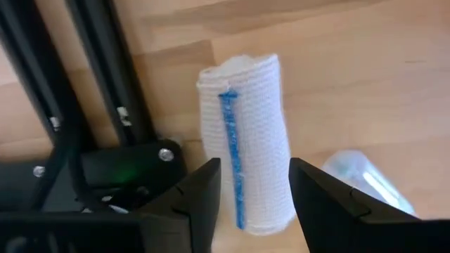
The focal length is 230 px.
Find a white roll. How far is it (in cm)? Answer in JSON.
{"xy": [247, 140], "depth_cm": 15.0}
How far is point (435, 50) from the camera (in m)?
0.149
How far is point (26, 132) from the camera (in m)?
0.190
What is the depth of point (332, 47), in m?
0.153
